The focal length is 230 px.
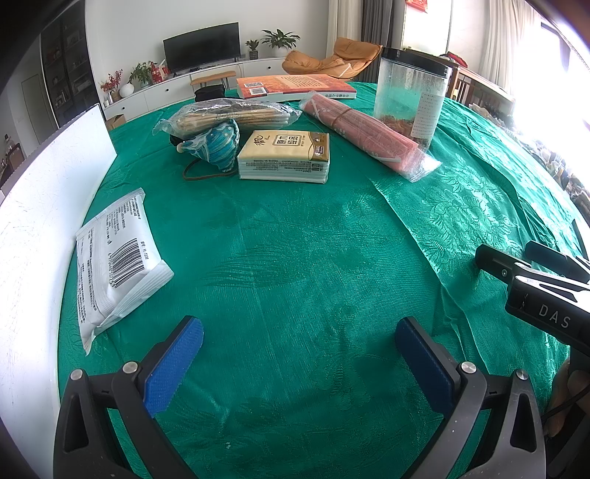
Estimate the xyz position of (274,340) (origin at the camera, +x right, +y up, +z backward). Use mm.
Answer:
(-12, -44, -109)

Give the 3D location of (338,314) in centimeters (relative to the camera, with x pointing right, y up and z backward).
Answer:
(2.1, -3.3, -11.7)

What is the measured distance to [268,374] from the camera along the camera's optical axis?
0.322 ft

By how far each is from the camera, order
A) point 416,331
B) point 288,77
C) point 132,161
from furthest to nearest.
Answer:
point 288,77 → point 132,161 → point 416,331

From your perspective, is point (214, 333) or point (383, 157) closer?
point (214, 333)

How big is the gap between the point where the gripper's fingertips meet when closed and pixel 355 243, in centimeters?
5.8

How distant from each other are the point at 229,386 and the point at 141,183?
0.220m

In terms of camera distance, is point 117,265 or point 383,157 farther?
point 383,157

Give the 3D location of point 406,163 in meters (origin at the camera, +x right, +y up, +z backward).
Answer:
(0.098, 0.082, -0.178)

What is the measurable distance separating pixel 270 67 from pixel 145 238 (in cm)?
282.8

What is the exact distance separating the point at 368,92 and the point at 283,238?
46.5cm

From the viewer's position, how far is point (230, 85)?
1.977 m

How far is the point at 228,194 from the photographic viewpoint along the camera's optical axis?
17.5cm

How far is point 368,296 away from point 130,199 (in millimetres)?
200

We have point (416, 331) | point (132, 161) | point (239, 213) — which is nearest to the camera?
point (416, 331)

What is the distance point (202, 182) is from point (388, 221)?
16.2 cm

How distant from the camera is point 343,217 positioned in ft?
0.523

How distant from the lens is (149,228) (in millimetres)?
145

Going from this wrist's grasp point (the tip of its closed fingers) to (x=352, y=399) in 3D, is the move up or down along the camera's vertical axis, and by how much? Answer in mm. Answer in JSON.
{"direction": "down", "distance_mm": 35}

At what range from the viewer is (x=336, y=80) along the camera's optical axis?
36.5cm

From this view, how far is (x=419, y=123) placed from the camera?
7.82 inches

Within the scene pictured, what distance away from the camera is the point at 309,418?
8.5 centimetres

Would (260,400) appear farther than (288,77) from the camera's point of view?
No

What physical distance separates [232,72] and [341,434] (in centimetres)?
275.1

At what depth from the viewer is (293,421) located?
8.4 cm

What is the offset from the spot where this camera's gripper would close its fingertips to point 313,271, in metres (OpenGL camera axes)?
(0.009, 0.024, -0.003)

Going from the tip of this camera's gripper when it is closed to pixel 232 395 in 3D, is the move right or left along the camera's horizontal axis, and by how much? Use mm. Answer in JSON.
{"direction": "left", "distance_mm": 31}
